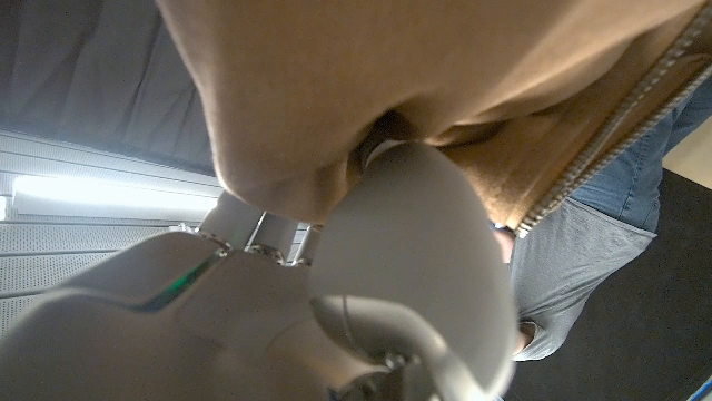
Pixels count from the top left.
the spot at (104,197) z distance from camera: 130cm.
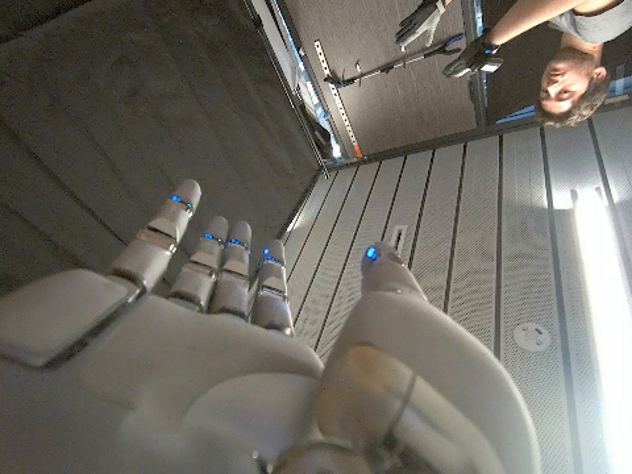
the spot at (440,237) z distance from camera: 181cm.
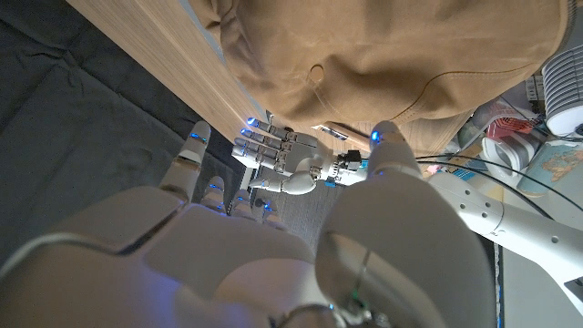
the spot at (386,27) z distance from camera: 15cm.
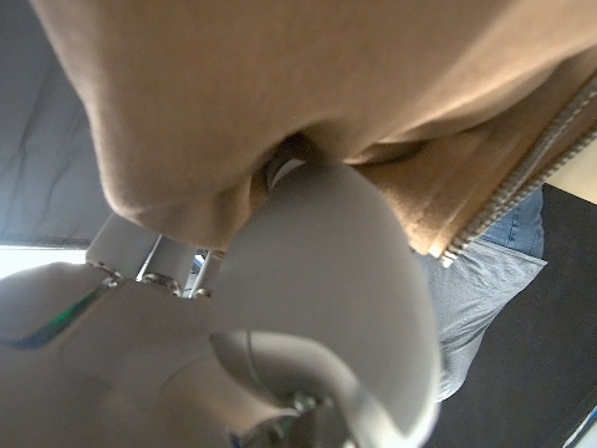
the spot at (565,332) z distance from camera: 151cm.
